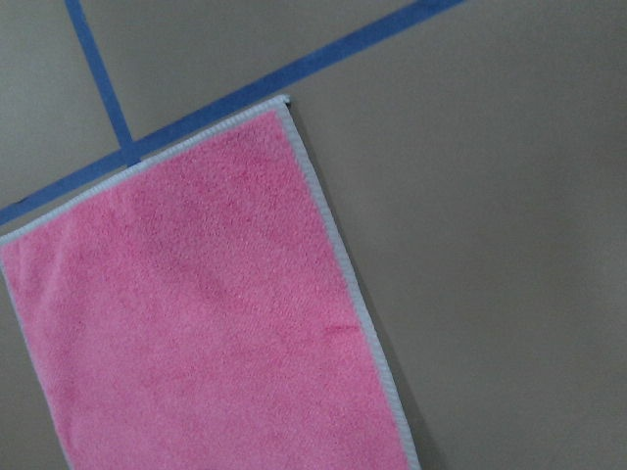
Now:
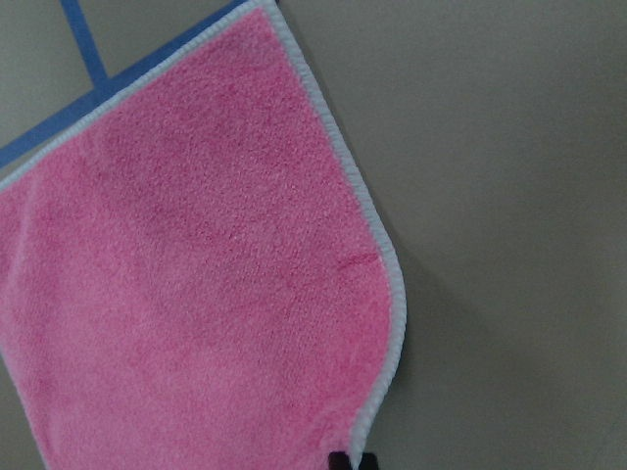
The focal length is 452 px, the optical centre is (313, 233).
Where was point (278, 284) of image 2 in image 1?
[274, 339]
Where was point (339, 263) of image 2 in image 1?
[326, 330]
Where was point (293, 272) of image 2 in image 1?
[285, 333]
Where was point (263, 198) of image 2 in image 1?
[264, 268]
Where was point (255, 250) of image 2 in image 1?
[255, 309]
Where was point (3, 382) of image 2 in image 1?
[31, 385]
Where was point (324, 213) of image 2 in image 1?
[315, 288]
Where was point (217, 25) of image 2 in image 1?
[234, 116]
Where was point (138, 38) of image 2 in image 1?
[163, 114]
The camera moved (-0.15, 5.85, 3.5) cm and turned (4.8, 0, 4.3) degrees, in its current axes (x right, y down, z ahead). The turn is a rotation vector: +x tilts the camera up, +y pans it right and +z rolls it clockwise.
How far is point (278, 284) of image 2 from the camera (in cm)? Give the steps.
In image 1: (274, 339)
Lens distortion: small
Corrected for the turn = (274, 339) rotated by (-4.8, 0, -4.3) degrees = (283, 383)
Disparity in y = 383 − 284 = 99 px
Pixels from centre = 383 − 233 = 150 px
Depth = (focal length × move down − pixels from centre × move ahead) ÷ disparity = (452 × 5.85 − 150 × 3.5) ÷ 99 = (2644.2 − 525) ÷ 99 = 2119.2 ÷ 99 = 21.4 cm
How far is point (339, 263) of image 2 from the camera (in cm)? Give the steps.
In image 1: (326, 330)
Lens distortion: small
Corrected for the turn = (326, 330) rotated by (-4.8, 0, -4.3) degrees = (335, 369)
Disparity in y = 369 − 263 = 106 px
Pixels from centre = 369 − 233 = 136 px
Depth = (focal length × move down − pixels from centre × move ahead) ÷ disparity = (452 × 5.85 − 136 × 3.5) ÷ 106 = (2644.2 − 476) ÷ 106 = 2168.2 ÷ 106 = 20.5 cm
